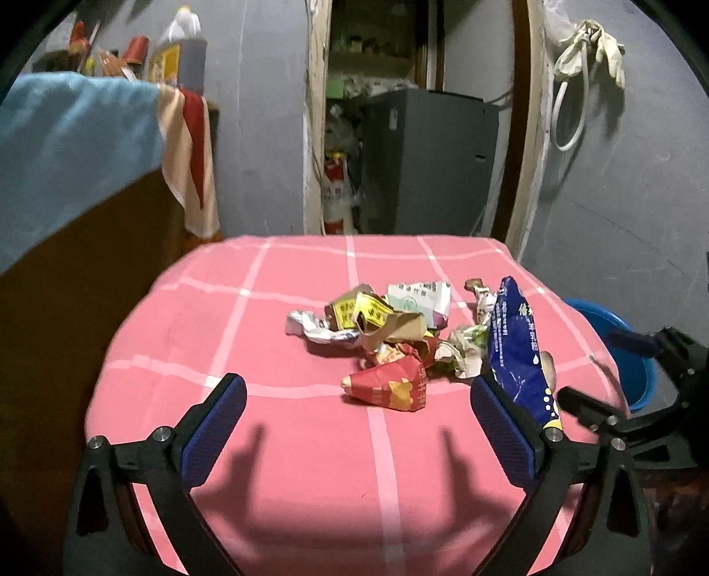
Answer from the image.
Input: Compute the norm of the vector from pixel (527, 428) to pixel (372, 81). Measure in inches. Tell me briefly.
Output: Straight line: 81.6 in.
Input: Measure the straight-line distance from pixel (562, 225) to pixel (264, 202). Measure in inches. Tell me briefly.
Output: The distance is about 38.1 in.
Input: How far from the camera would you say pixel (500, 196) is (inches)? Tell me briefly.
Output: 34.2 in.
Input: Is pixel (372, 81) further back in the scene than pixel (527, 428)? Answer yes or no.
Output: yes
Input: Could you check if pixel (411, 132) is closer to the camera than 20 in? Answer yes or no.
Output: no
